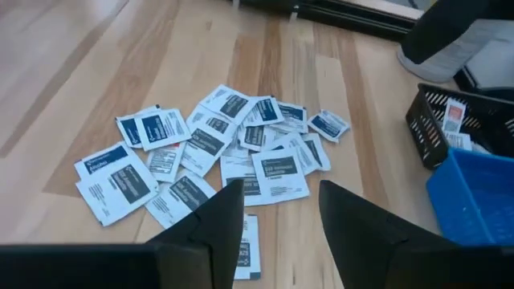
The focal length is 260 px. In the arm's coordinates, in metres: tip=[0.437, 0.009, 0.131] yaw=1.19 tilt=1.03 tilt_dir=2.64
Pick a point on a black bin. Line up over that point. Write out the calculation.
Black bin: pixel (487, 123)
Where the gripper would land: (236, 268)
Offset right in the image ≈ 0.359 m
Offset up in the image ≈ 0.207 m
Image right, in the arm's axes = (cos(yaw), sin(yaw)) = (cos(1.19), sin(1.19)) = (0.372, 0.928)
Image up, in the arm's axes = (-sin(yaw), cos(yaw)) = (-0.928, 0.372)
Move = offset right * image right + offset up * image up = 0.359 * (0.372, 0.928) + 0.207 * (-0.928, 0.372) = (-0.059, 0.410) m
New position = tip + move = (0.437, 0.009) + (-0.059, 0.410) = (0.378, 0.419) m
Distance to move = sqrt((-0.059)^2 + 0.410^2) = 0.414 m
Lined up to begin with (within 0.02 m)? 0.414 >= 0.02, so no
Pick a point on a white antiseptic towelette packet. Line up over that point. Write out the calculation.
White antiseptic towelette packet: pixel (182, 195)
Where the gripper would land: (236, 268)
Offset right in the image ≈ -0.054 m
Offset up in the image ≈ 0.060 m
Image right, in the arm's axes = (cos(yaw), sin(yaw)) = (cos(1.19), sin(1.19)) = (0.372, 0.928)
Image up, in the arm's axes = (-sin(yaw), cos(yaw)) = (-0.928, 0.372)
Move = offset right * image right + offset up * image up = -0.054 * (0.372, 0.928) + 0.060 * (-0.928, 0.372) = (-0.076, -0.028) m
New position = tip + move = (0.437, 0.009) + (-0.076, -0.028) = (0.361, -0.019) m
Distance to move = sqrt((-0.076)^2 + (-0.028)^2) = 0.081 m
Lined up to begin with (within 0.02 m)? 0.081 >= 0.02, so no
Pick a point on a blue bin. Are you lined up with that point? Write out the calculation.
Blue bin: pixel (454, 187)
Where the gripper would land: (236, 268)
Offset right in the image ≈ 0.214 m
Offset up in the image ≈ 0.076 m
Image right, in the arm's axes = (cos(yaw), sin(yaw)) = (cos(1.19), sin(1.19)) = (0.372, 0.928)
Image up, in the arm's axes = (-sin(yaw), cos(yaw)) = (-0.928, 0.372)
Move = offset right * image right + offset up * image up = 0.214 * (0.372, 0.928) + 0.076 * (-0.928, 0.372) = (0.009, 0.227) m
New position = tip + move = (0.437, 0.009) + (0.009, 0.227) = (0.446, 0.236) m
Distance to move = sqrt(0.009^2 + 0.227^2) = 0.227 m
Lined up (within 0.02 m)? 0.227 >= 0.02, so no
